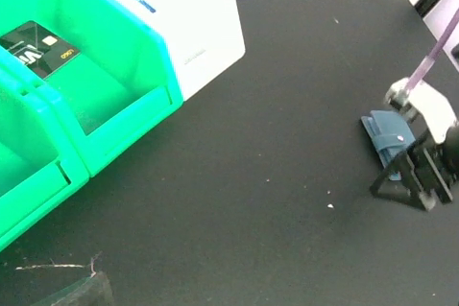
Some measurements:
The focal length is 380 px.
Q1. Does the green bin located at 111,93 appear somewhere other than left of the photo's centre?
a. no b. yes
A1. a

Q2. Relative to the black card located at 35,45, is steering to the right a move toward or away from it?
a. away from b. toward
A2. a

